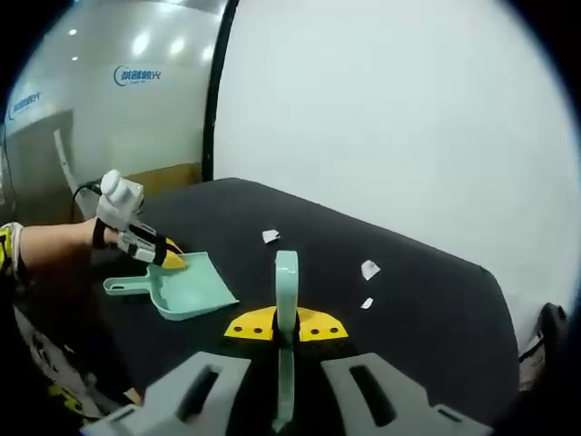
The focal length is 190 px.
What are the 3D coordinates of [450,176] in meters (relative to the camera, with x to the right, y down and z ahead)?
(0.464, -0.120, 0.396)

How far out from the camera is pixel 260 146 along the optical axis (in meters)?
0.773

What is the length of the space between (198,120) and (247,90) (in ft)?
1.101

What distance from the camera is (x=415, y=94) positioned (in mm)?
379

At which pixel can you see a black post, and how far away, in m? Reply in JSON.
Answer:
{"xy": [213, 91], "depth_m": 0.812}

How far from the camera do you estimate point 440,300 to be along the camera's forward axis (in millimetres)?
272

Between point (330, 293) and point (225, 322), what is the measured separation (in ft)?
0.572

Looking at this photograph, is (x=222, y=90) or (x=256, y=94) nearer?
(x=256, y=94)

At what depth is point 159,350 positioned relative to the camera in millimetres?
155

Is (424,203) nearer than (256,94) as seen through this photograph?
Yes

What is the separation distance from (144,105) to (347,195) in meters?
0.969

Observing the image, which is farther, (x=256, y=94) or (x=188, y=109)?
(x=188, y=109)

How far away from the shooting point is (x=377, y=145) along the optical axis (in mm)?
509

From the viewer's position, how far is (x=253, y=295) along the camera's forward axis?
0.279 m

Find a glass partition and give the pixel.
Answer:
[110, 100]

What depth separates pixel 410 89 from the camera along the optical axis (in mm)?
382

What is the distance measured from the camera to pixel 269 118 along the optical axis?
0.705 metres

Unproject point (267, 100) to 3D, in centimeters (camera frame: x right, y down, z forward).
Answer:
(-9.0, -48.6, 68.1)

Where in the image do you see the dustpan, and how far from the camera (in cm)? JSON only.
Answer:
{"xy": [186, 286], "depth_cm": 26.0}

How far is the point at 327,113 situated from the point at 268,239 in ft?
1.501
